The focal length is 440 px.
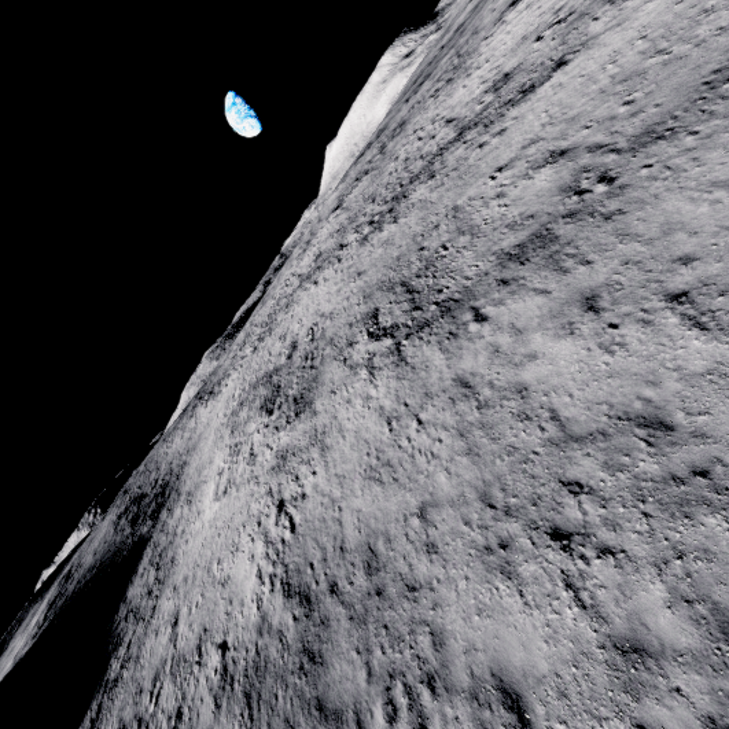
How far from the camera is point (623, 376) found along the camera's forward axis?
31.2 feet

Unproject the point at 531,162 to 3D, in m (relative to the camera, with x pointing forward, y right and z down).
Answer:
(18.19, 7.02, -8.44)

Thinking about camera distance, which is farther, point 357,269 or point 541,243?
point 357,269

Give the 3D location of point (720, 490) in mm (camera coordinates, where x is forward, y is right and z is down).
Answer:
(7016, 5855, 2074)

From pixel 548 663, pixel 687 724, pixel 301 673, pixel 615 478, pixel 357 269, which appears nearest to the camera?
pixel 687 724

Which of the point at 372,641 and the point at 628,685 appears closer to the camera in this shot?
the point at 628,685

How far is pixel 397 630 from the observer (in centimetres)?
1070

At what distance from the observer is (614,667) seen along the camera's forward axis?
6870 mm

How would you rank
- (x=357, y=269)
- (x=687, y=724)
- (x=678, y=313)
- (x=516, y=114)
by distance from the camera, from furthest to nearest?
(x=357, y=269) → (x=516, y=114) → (x=678, y=313) → (x=687, y=724)

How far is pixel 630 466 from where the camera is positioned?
8368mm

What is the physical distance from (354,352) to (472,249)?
8.07 m

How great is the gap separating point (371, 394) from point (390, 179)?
1119 inches

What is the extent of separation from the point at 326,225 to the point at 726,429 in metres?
60.3

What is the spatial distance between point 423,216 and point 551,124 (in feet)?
28.8

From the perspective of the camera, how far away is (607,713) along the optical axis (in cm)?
663

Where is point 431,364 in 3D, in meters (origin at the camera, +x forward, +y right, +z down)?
(16.14, 2.50, -0.01)

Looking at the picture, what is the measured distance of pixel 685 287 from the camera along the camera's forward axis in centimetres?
946

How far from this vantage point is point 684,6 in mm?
14987

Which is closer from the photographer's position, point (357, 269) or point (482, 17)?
point (357, 269)

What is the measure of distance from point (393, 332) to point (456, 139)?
16611 mm

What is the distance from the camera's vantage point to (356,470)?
642 inches

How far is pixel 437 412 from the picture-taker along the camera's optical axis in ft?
46.7

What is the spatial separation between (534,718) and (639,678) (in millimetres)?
1960
